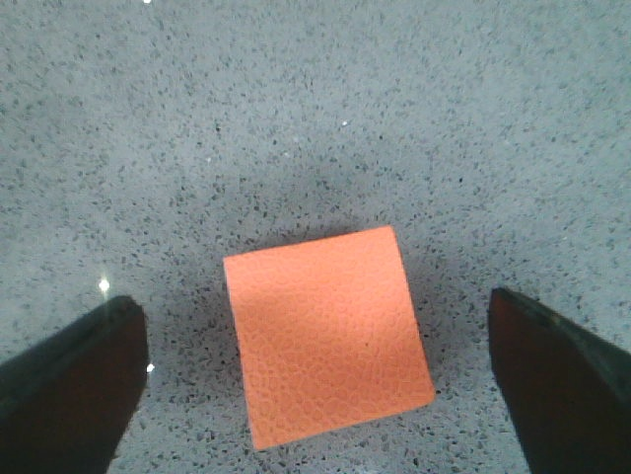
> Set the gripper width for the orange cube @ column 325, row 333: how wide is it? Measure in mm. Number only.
57
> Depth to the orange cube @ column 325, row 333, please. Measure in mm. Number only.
154
